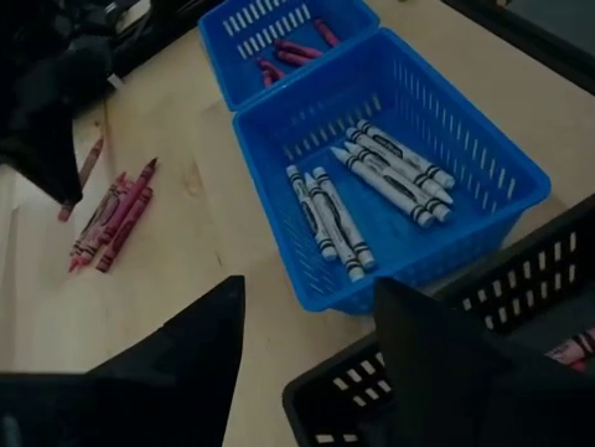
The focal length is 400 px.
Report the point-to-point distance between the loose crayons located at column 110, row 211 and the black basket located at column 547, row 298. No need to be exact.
around 0.33 m
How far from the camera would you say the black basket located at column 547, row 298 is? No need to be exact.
around 0.18 m
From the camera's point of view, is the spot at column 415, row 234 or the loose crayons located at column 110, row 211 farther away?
the loose crayons located at column 110, row 211
